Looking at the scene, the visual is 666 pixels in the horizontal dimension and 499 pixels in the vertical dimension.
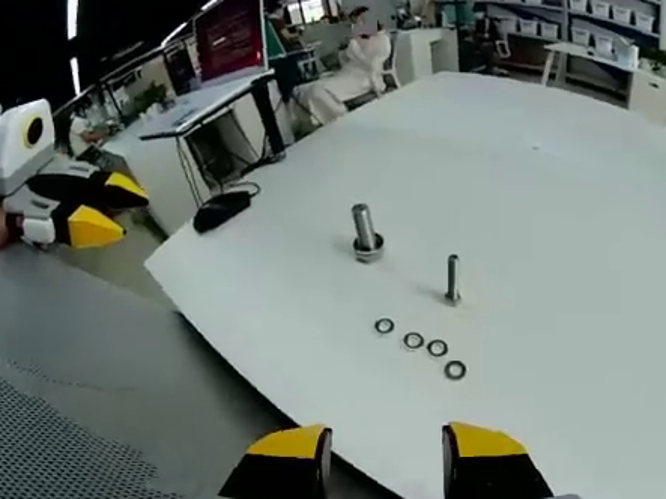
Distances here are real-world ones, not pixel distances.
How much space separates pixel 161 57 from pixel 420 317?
17.010 feet

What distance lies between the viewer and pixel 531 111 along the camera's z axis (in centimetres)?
62.6

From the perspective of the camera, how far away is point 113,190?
225 millimetres

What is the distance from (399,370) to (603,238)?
1.043ft

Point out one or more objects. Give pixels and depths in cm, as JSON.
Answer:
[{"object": "table", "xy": [594, 214], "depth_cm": 33.1}, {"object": "thicker bolt", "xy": [364, 230], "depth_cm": 34.7}, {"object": "thin stud", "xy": [451, 278], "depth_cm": 27.5}]

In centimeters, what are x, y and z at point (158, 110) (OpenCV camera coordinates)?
(-180.3, -145.3, 265.8)

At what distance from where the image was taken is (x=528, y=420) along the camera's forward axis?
18.9cm

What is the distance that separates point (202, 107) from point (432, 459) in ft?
2.330

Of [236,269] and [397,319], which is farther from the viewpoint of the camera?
[236,269]

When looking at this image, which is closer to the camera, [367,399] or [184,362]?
[367,399]

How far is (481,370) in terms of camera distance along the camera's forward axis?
235mm

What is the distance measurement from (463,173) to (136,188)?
44.5 cm

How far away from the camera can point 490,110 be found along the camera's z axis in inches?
25.99

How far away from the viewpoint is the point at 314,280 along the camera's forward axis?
1.207 feet

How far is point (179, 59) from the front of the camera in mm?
3651

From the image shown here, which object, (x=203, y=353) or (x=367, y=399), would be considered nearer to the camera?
(x=367, y=399)

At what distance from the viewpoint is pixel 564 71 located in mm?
3353

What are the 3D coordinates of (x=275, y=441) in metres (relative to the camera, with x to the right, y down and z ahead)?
(-0.020, 0.062, 0.089)
